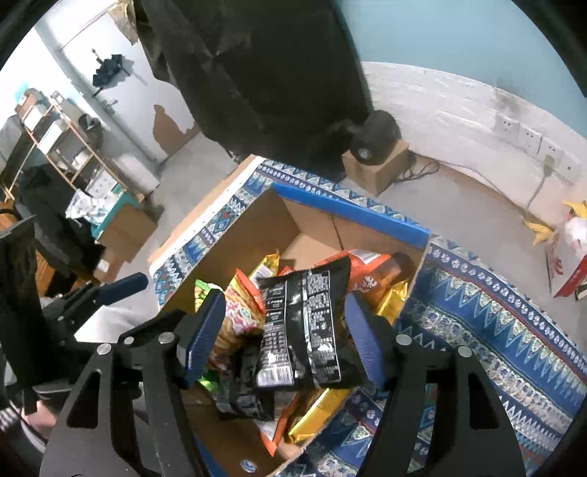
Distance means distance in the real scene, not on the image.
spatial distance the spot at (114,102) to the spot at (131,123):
32.0 cm
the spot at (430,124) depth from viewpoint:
61.5 cm
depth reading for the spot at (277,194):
32.9 cm
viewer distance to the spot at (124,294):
17.4 cm
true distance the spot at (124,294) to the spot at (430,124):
93.3 cm
